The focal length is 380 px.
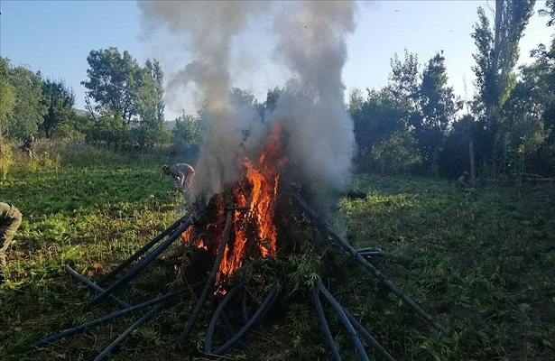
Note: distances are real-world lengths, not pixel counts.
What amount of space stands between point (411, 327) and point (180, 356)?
9.60ft

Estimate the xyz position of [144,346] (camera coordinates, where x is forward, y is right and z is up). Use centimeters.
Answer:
(449, -155, -194)

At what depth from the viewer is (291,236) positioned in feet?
19.3

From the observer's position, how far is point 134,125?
3012 cm

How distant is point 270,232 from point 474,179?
1814 cm

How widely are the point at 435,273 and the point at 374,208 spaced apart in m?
6.48

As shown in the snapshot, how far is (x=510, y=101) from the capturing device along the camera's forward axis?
79.8ft

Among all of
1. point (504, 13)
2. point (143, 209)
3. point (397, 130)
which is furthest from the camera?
point (397, 130)

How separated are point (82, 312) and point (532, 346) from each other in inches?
227

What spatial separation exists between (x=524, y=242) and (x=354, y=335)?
631 cm

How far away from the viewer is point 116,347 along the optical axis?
440 cm

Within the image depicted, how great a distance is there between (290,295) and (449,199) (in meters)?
11.3

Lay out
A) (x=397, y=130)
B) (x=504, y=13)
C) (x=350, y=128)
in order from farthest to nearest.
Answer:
(x=397, y=130) → (x=504, y=13) → (x=350, y=128)

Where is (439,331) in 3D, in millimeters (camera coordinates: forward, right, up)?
(4863, 2048, -1917)

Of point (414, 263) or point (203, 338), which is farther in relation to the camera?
point (414, 263)

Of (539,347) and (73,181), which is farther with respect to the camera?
(73,181)

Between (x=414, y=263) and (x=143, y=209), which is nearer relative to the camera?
(x=414, y=263)

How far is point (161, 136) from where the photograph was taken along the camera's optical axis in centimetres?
2906

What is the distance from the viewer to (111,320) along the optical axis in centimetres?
498

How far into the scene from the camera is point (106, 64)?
53312mm

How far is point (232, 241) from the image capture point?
5.64m

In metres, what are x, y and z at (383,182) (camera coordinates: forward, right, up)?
(20.64, 5.73, -0.12)

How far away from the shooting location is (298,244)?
581cm
